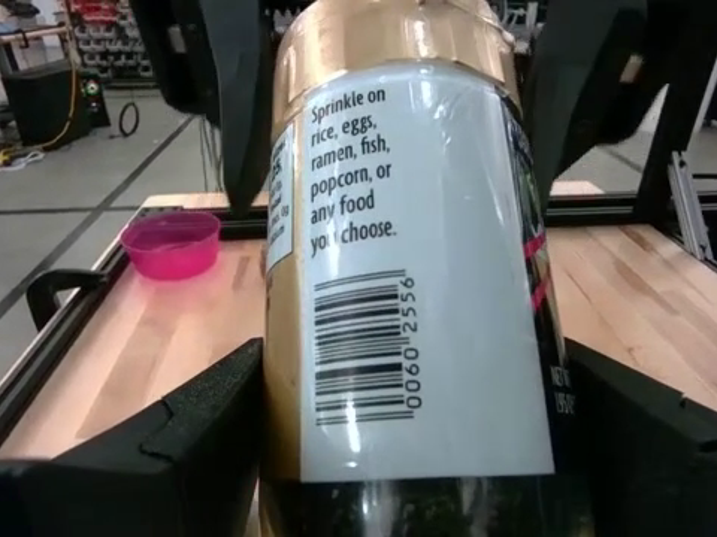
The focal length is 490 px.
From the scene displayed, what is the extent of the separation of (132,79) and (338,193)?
567.0 centimetres

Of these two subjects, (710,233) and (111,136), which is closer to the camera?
(710,233)

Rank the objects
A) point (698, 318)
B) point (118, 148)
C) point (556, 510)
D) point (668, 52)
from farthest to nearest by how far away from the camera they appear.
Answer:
point (118, 148) → point (698, 318) → point (668, 52) → point (556, 510)

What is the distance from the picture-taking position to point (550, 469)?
71 millimetres

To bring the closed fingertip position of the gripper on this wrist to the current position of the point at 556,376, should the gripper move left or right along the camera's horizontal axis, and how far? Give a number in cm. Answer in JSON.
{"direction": "right", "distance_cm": 2.2}

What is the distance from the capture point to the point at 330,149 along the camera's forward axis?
0.090 metres

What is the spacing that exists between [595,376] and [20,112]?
4425mm

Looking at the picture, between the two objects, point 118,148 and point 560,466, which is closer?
point 560,466

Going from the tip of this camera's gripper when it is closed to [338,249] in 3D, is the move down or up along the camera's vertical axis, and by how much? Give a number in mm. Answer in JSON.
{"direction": "up", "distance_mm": 23}

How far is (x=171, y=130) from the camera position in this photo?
163.33 inches

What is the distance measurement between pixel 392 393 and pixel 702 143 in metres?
4.408

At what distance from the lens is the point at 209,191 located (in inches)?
118.46

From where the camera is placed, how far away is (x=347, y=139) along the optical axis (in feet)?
0.293

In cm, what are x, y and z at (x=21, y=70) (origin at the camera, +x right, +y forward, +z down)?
(-246.9, 353.0, -145.1)

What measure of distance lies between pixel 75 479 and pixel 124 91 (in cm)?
575.5

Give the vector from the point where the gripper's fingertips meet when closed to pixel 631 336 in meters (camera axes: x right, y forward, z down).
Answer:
(0.259, 0.364, 0.047)

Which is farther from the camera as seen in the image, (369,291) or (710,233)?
(710,233)

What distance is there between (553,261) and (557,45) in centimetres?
49.9

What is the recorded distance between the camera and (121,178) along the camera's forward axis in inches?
127.00

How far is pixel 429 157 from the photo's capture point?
3.35 inches

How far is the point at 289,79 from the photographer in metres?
0.105

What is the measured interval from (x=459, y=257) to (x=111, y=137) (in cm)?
458.8

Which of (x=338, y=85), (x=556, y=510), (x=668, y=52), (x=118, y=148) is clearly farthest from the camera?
(x=118, y=148)

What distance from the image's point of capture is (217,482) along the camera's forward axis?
0.073 m

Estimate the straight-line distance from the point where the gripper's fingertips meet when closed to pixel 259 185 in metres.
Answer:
0.062

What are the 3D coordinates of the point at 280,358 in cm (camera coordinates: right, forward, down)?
(-1.4, 8.5, 1.6)

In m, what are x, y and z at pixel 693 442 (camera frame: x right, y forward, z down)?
(0.043, 0.061, 0.022)
